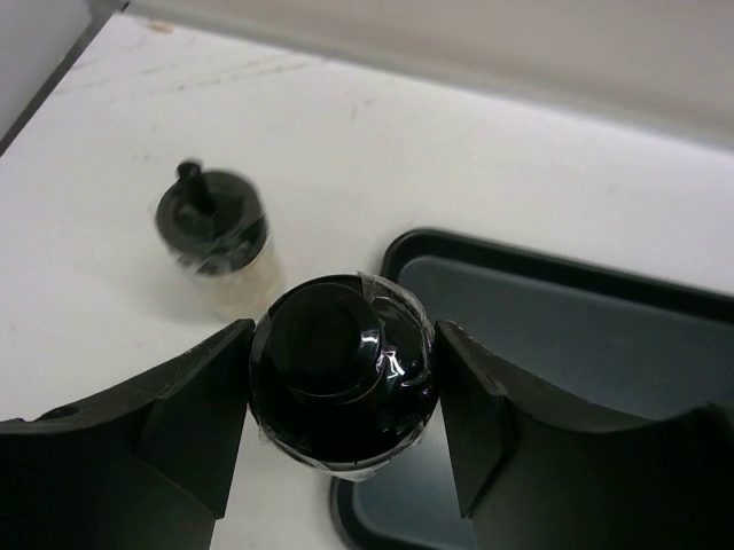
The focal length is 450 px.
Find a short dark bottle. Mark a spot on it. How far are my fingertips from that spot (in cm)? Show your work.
Where the fingertips would meet: pixel (344, 331), depth ≈ 14.9 cm
Short dark bottle: pixel (345, 392), depth ≈ 11.2 cm
Forward = object depth − fingertip depth = 11.2 − 14.9 = -3.7 cm
Right of the fingertips ≈ 0.2 cm
Down from the fingertips ≈ 1.1 cm
Straight-line distance = √(forward² + right² + down²) = √((-3.7)² + 0.2² + 1.1²) = 3.9 cm
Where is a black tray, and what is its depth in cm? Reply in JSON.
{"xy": [640, 346], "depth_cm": 35.4}
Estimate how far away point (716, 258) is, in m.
0.393
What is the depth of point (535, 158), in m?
0.429
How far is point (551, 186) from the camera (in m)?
0.416
